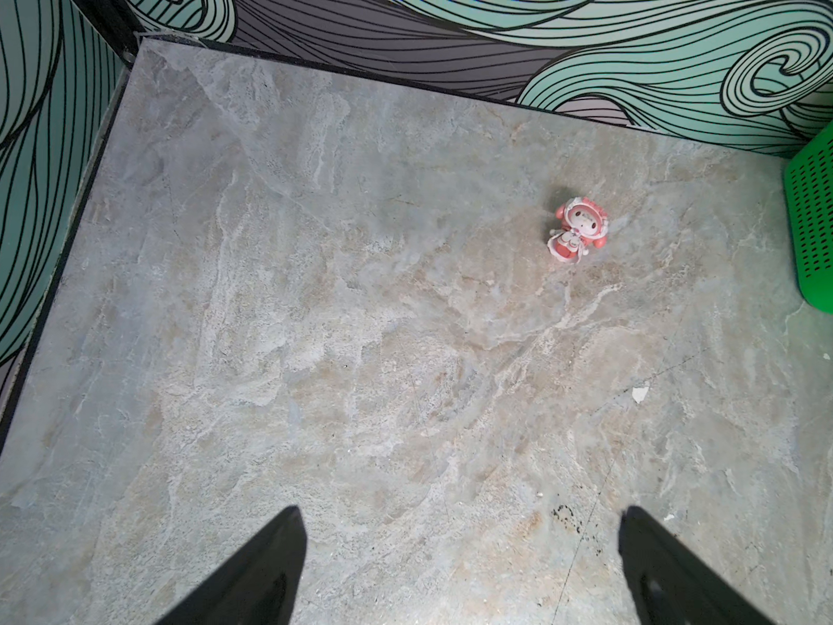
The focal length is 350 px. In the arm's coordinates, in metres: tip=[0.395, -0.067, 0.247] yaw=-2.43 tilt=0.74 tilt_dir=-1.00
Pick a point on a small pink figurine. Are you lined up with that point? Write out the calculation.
Small pink figurine: at (578, 229)
Spot straight below the gripper: (424, 452)
Offset right in the picture ≈ 0.152 m
Offset up in the picture ≈ 0.203 m
Picture right, in the arm's axes = (cos(yaw), sin(yaw)) = (cos(-2.43), sin(-2.43)) = (-0.757, -0.653)
Picture up, in the arm's axes = (-sin(yaw), cos(yaw)) = (0.653, -0.757)
Move = offset right · picture right + offset up · picture up = 0.152 · (-0.757, -0.653) + 0.203 · (0.653, -0.757) = (0.017, -0.253) m
Target = tip + move = (0.395, -0.067) + (0.017, -0.253) = (0.412, -0.320) m
Length of the move = √(0.017² + (-0.253)²) = 0.254 m
Lined up (within 0.02 m)? 0.254 ≥ 0.02, so no
